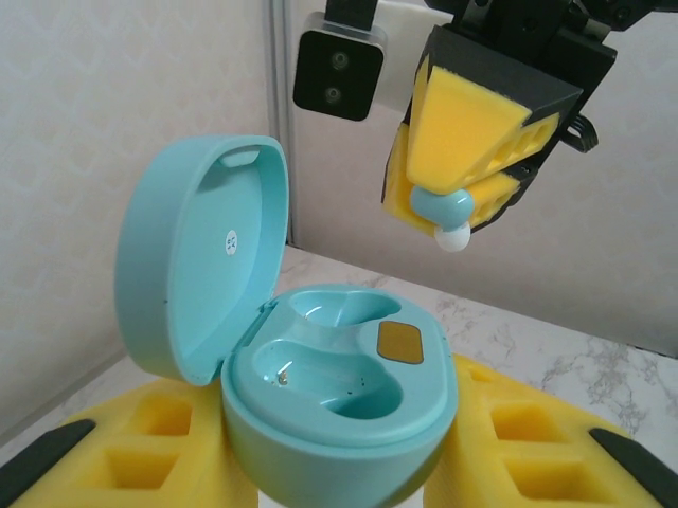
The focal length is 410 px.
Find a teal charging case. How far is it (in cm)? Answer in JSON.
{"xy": [335, 373], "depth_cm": 7.2}
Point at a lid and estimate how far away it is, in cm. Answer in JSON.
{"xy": [201, 243], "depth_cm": 7.5}
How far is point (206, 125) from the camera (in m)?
0.620
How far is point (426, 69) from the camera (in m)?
0.145
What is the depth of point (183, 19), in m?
0.532
